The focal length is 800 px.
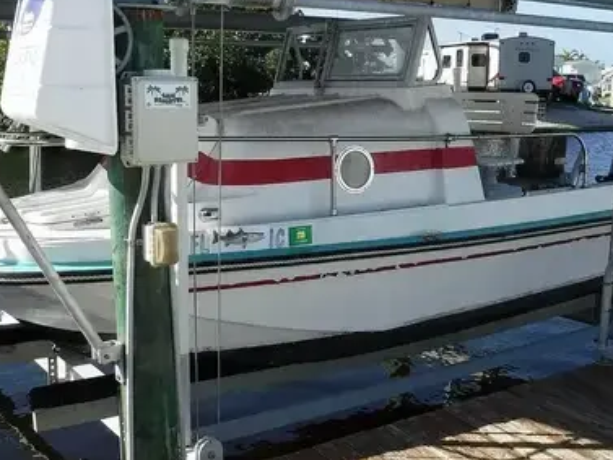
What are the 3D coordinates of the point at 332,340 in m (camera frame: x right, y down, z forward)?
(0.20, 0.86, 6.29)

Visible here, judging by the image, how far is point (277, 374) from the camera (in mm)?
6152

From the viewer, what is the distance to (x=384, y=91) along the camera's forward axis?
22.5 feet

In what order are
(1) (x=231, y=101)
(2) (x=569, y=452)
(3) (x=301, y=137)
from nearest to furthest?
(2) (x=569, y=452) < (3) (x=301, y=137) < (1) (x=231, y=101)

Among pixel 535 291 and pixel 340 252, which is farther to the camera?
pixel 535 291

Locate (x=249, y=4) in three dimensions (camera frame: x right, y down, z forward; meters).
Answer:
(-0.29, -1.16, 4.11)

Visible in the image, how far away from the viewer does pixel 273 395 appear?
26.8 ft

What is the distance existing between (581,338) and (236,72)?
11938 millimetres

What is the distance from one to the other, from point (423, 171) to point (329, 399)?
2.20m

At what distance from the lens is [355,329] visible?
631 cm

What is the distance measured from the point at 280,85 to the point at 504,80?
2400 centimetres

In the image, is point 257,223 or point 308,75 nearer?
point 257,223

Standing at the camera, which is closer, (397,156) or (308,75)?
(397,156)

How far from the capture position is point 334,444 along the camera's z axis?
4786 millimetres

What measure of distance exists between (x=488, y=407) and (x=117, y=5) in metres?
3.48

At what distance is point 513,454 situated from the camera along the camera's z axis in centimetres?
472

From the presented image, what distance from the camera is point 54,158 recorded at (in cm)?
2723

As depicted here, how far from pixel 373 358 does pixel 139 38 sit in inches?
147

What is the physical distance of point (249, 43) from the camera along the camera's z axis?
7.91m

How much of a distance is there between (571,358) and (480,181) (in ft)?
11.6

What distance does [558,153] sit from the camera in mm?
9202

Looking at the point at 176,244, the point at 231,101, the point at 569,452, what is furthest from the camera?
the point at 231,101

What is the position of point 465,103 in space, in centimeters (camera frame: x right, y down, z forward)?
(197, -156, 984)
